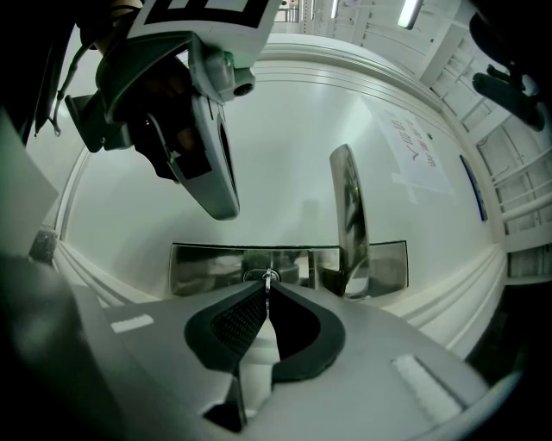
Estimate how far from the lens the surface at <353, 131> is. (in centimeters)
Its depth is about 20.2 cm.
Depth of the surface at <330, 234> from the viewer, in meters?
I'd say 0.153 m.
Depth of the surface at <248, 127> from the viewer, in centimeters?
Roughly 20.4 cm from the viewpoint.
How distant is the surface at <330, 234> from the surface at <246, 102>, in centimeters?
My estimate is 31.6 cm.
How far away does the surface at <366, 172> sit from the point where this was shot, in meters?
Roughly 0.176 m from the viewpoint.
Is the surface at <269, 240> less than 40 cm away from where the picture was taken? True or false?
true
